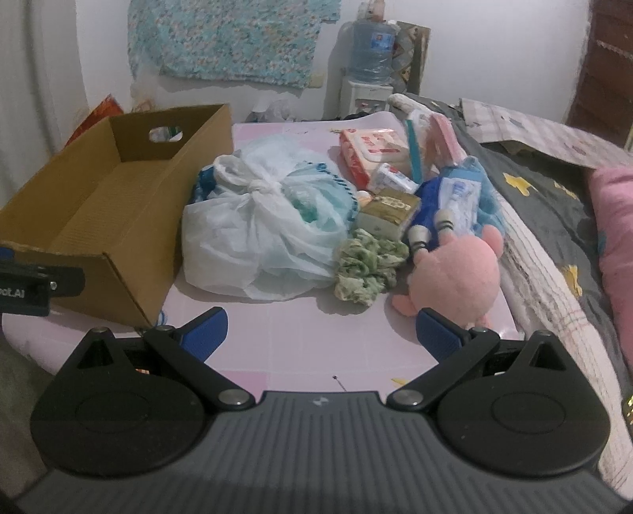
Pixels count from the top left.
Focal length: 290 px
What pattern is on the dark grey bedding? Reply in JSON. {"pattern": "yellow stars"}
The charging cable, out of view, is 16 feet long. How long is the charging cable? 16 feet
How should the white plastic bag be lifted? Grip it by the gathered top and lift slowly so the thin plastic doesn't tear.
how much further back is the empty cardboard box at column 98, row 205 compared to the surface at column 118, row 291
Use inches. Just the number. 7.5
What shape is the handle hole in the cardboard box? A rounded oval
